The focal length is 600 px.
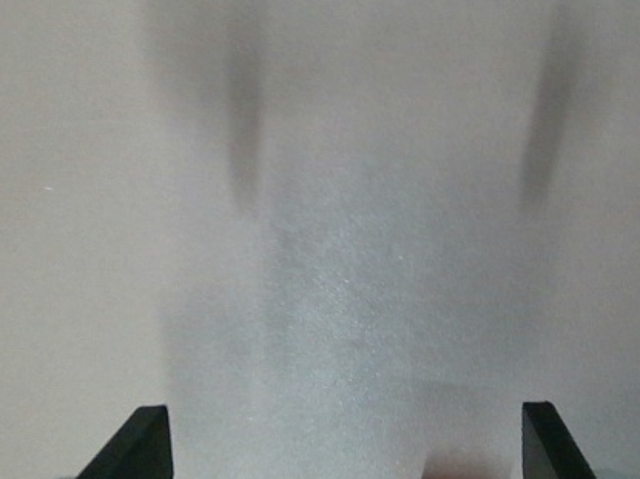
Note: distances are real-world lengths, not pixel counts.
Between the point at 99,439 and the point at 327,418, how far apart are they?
9.4 centimetres

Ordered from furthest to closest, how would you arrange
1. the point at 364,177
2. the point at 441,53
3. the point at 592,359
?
the point at 592,359
the point at 364,177
the point at 441,53

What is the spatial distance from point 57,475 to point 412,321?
0.542ft

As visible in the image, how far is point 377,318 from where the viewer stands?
21.8 centimetres

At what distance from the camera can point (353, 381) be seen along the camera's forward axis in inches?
9.12

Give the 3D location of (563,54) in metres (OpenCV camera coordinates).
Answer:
(0.073, -0.056, 0.170)

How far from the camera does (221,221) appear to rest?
208 millimetres

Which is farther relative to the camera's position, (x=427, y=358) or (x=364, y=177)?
(x=427, y=358)

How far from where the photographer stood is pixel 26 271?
0.225 metres

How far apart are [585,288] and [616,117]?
0.204 feet

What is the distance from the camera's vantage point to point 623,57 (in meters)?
0.168

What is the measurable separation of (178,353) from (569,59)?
173mm

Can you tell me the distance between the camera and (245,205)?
0.204 metres

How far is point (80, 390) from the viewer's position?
246 millimetres

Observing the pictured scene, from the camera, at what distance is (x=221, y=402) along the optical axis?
24.2cm

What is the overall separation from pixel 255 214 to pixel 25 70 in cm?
8.4

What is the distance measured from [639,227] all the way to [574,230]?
0.87 inches

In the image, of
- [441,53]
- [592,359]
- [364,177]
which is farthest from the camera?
[592,359]

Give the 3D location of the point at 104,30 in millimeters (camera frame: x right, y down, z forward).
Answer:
(-65, -64, 183)

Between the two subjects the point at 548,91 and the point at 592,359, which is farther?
the point at 592,359

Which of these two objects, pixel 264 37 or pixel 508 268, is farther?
pixel 508 268

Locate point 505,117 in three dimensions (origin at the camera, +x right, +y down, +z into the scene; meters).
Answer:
(0.058, -0.038, 0.181)

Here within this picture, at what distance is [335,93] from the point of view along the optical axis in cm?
18.4
